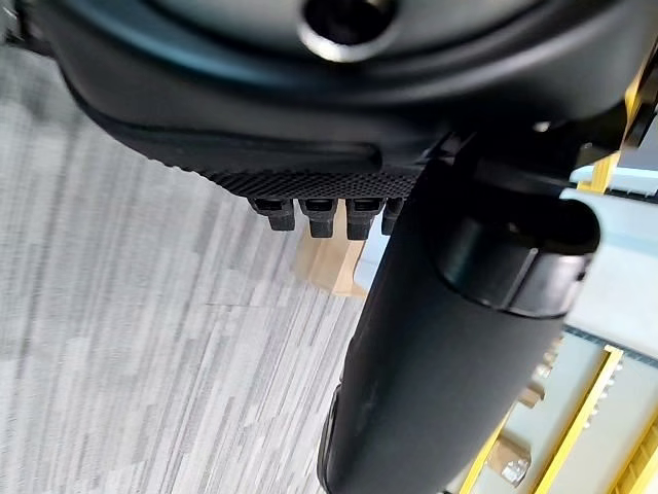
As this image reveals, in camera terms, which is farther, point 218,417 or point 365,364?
point 218,417

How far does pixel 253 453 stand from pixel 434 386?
1440 millimetres

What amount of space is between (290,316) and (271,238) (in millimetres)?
332

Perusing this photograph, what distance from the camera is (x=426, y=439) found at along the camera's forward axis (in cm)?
7.6

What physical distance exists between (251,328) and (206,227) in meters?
0.374

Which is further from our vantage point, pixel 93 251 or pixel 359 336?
pixel 93 251

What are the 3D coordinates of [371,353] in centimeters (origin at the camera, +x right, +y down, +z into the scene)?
(0.7, 2.3, 7.6)

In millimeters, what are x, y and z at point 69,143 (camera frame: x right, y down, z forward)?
(-442, -186, 502)

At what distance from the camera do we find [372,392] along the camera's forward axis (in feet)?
0.253

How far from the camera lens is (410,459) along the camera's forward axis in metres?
0.080

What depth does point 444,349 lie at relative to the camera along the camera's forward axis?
0.212ft

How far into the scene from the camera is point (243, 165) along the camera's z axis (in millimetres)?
66

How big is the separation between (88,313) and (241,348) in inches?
16.94

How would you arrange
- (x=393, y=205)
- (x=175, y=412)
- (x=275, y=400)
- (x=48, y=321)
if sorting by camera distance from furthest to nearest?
(x=275, y=400) > (x=175, y=412) > (x=48, y=321) > (x=393, y=205)

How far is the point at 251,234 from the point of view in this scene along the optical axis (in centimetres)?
83.7

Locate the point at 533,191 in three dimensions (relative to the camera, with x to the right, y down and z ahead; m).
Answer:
(0.034, -0.012, 0.055)

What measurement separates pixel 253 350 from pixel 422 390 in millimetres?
1032

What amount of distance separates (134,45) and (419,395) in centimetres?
8.1

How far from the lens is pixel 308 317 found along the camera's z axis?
1186 millimetres

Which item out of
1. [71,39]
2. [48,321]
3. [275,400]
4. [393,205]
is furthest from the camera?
[275,400]

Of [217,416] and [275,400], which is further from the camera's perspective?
[275,400]

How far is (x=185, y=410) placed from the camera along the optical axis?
895 millimetres

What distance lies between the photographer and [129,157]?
57.1cm
